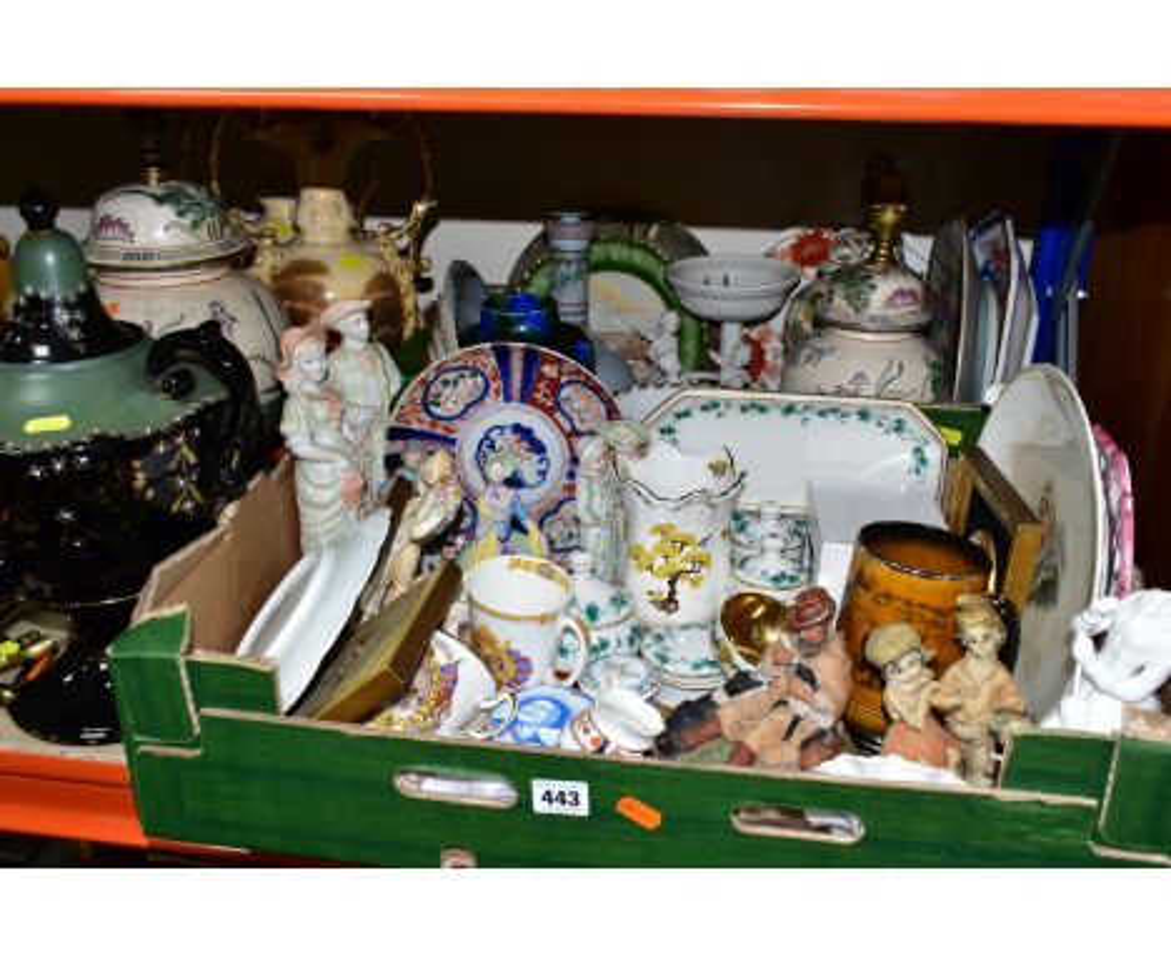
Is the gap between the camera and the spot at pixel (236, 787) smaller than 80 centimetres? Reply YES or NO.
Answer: NO.
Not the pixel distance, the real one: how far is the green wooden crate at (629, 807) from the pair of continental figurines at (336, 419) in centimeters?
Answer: 37.5 centimetres
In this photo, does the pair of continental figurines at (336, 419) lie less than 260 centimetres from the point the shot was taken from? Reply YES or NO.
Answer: YES.
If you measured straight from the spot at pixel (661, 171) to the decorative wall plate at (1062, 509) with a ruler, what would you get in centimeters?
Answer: roughly 66.1 centimetres
